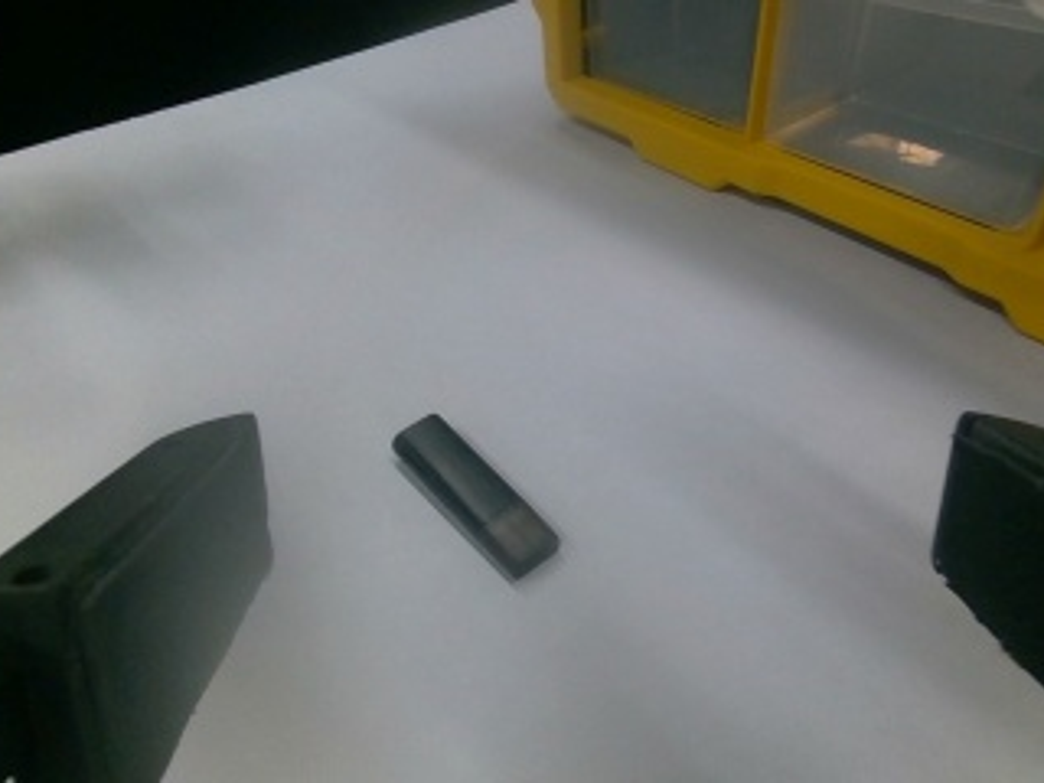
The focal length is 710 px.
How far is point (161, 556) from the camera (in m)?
0.067
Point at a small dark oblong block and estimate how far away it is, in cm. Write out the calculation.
Pixel: (497, 520)
Edge pixels: (451, 519), (497, 473)
Apparent size = sqrt((497 - 451)^2 + (519 - 473)^2) = 65 px
True size: about 1.9 cm
Depth = focal length * true size / apparent size = 710 * 1.9 / 65 = 20.8 cm
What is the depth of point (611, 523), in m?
0.201
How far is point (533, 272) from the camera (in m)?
0.294
